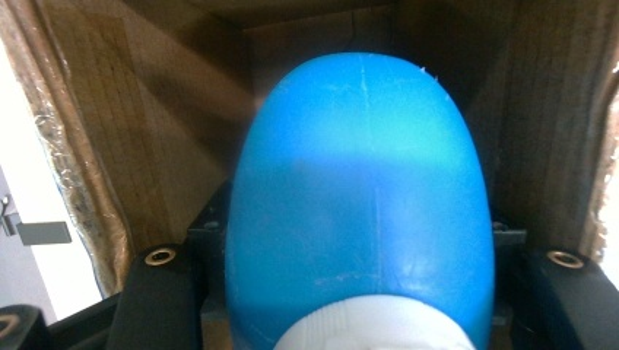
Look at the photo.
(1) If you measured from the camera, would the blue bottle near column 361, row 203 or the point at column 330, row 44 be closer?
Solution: the blue bottle near column 361, row 203
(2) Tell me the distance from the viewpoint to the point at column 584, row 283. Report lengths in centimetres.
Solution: 6.1 centimetres
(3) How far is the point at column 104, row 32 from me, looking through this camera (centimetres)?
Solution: 7.9 centimetres
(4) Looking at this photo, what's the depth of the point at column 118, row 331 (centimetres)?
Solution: 5.1 centimetres
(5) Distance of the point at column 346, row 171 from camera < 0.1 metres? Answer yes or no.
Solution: yes
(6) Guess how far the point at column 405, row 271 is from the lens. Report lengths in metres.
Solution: 0.061 metres
